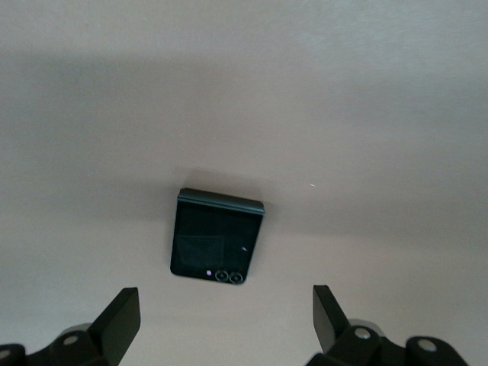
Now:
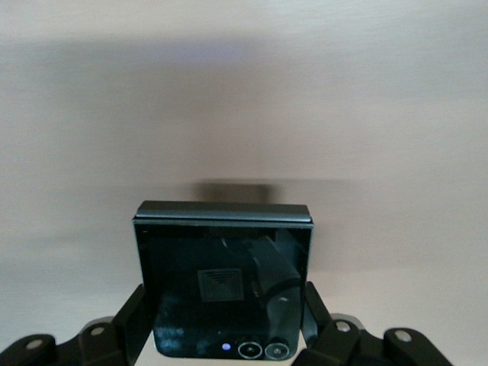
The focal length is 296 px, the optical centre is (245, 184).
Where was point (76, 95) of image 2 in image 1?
[456, 120]
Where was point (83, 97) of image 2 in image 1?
[460, 122]
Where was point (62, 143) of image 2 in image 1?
[429, 147]
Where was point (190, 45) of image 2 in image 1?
out of view
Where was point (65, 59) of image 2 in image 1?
[463, 100]
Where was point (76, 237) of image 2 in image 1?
[397, 209]
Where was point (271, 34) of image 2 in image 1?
out of view
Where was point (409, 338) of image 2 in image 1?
on the gripper
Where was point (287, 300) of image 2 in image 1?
moved
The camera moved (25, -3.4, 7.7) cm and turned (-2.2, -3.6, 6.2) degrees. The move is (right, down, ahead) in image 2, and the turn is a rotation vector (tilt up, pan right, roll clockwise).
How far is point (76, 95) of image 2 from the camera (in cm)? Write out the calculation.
Match in image 1: (456, 120)
Lens distortion: small
With the camera's turn undone = (456, 120) rotated by (2.2, 3.6, -6.2) degrees = (478, 80)
Parallax in x = 478 − 76 = 402 px
Pixels from centre = 478 − 245 = 233 px
Depth = (focal length × move right − pixels from centre × move ahead) / parallax = (296 × 25 − 233 × 7.7) / 402 = (7400 − 1794.1) / 402 = 5605.9 / 402 = 13.9 cm
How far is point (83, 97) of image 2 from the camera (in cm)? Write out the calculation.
Match in image 1: (460, 122)
Lens distortion: small
With the camera's turn undone = (460, 122) rotated by (2.2, 3.6, -6.2) degrees = (483, 81)
Parallax in x = 483 − 83 = 400 px
Pixels from centre = 483 − 245 = 238 px
Depth = (focal length × move right − pixels from centre × move ahead) / parallax = (296 × 25 − 238 × 7.7) / 400 = (7400 − 1832.6) / 400 = 5567.4 / 400 = 13.9 cm
